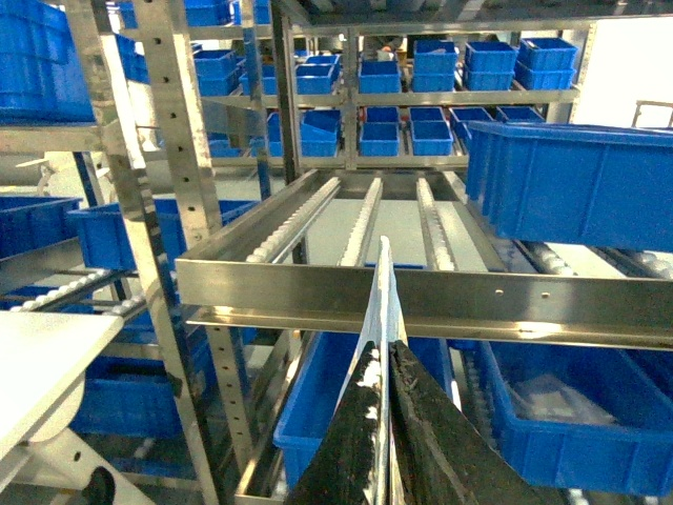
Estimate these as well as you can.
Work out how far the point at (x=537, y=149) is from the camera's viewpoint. around 24.4 in
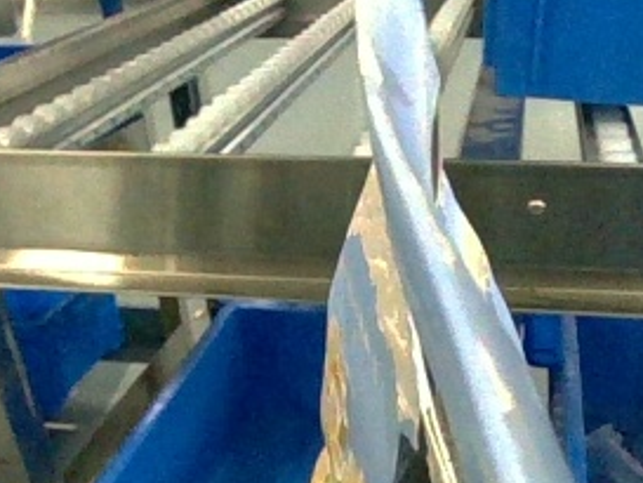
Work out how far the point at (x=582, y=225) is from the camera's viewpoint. around 21.8 in
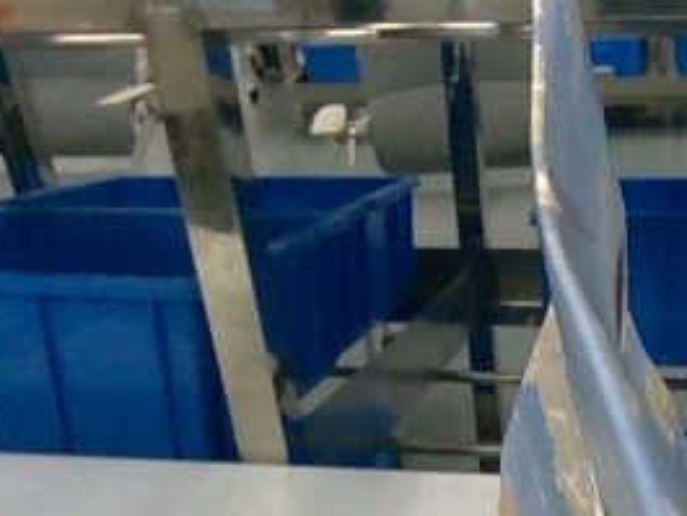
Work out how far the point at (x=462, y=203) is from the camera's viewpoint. around 53.0 in
